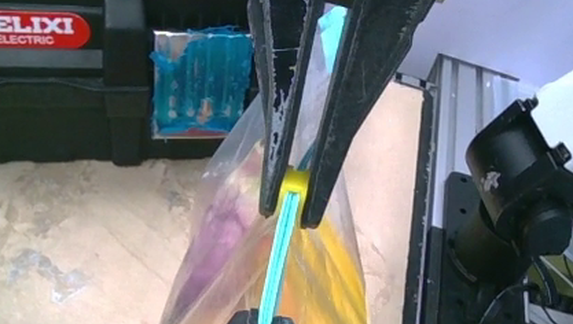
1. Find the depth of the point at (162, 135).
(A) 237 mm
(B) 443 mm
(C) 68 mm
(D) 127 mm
B
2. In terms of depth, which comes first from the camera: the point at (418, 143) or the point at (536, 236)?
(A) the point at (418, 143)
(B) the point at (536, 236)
B
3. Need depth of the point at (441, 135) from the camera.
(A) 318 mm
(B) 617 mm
B
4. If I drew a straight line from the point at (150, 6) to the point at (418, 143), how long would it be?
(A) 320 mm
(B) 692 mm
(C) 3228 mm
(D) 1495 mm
A
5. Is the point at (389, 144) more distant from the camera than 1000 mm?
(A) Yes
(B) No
B
